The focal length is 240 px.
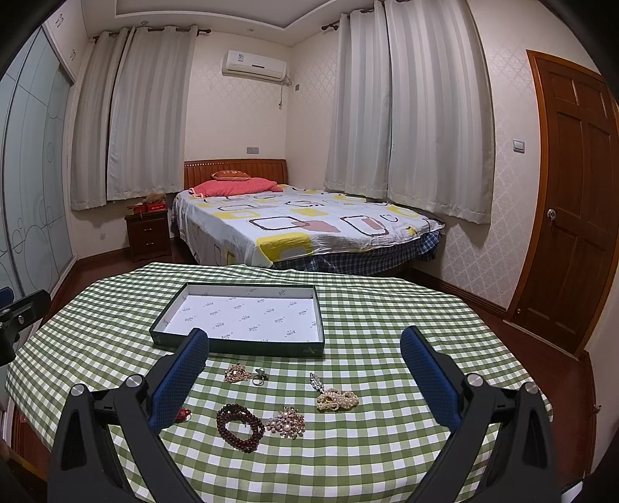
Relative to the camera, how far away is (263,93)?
7.927 ft

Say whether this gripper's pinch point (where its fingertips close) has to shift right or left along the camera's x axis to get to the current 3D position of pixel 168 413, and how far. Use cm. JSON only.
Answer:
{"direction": "left", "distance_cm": 5.1}

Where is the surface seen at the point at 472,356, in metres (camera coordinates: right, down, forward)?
(0.336, 0.182, 0.354)

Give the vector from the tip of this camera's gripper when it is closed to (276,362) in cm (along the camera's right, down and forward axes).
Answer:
(-4.5, 12.5, 23.8)

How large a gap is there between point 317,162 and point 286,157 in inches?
24.87

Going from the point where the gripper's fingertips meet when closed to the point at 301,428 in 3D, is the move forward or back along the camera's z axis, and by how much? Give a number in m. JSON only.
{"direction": "forward", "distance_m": 0.124}

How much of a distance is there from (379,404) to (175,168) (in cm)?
258.9

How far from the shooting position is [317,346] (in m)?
0.37

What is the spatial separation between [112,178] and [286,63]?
8.450 ft

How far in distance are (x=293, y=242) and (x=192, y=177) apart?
6.735ft

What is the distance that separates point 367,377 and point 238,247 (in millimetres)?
666

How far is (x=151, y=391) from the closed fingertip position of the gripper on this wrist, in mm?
87

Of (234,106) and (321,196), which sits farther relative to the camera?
(234,106)

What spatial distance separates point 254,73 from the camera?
2.15 meters

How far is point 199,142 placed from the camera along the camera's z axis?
2238 mm

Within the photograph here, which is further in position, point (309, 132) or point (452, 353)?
point (309, 132)

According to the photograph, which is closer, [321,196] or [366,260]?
[366,260]

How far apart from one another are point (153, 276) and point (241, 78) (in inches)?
110.15

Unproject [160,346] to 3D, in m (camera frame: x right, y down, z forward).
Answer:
(-0.268, 0.153, 0.371)

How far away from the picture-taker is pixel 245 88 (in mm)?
2261

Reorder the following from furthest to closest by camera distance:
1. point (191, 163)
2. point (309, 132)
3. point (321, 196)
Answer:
1. point (309, 132)
2. point (191, 163)
3. point (321, 196)

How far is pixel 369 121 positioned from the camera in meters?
1.72

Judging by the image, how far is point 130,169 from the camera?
69.82 inches

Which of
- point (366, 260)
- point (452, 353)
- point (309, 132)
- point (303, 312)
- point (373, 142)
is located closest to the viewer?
point (452, 353)

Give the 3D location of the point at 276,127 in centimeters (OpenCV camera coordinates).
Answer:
(-33.6, -180.8, 272.4)

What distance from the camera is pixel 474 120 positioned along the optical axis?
1006 mm

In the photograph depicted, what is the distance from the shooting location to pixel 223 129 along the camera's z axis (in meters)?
2.34
